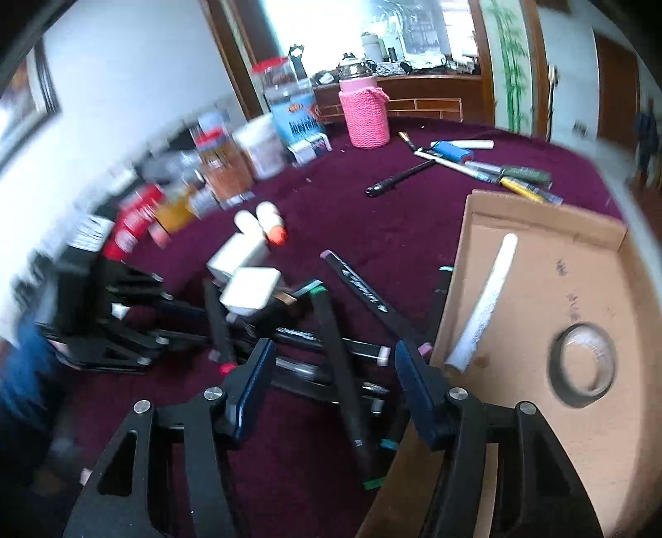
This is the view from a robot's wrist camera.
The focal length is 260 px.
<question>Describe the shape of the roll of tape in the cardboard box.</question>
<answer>round, like a ring</answer>
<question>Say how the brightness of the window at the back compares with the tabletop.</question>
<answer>The window is very bright and washed out, while the tabletop is much darker.</answer>
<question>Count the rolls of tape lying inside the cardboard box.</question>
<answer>There is one roll of tape in the box.</answer>
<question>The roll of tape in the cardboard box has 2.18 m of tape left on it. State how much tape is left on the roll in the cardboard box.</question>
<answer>2.18 m</answer>
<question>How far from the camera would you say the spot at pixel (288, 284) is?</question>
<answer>Approximately 249mm.</answer>
